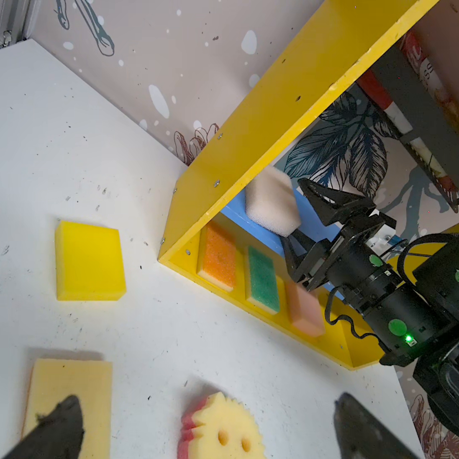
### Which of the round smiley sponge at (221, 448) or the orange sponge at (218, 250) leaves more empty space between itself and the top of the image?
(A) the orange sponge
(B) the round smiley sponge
(B)

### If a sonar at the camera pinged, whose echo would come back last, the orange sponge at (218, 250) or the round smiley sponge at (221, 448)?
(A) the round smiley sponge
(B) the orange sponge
(B)

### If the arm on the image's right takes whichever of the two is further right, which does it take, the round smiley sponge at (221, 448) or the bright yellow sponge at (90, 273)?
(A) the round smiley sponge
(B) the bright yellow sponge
(A)

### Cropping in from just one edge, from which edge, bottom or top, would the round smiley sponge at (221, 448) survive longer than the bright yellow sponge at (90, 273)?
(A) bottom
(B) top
(B)

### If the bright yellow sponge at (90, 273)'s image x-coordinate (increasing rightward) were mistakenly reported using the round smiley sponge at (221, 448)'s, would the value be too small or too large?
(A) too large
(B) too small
(A)

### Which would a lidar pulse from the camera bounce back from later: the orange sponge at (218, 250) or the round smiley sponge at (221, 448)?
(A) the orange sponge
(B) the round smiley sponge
(A)

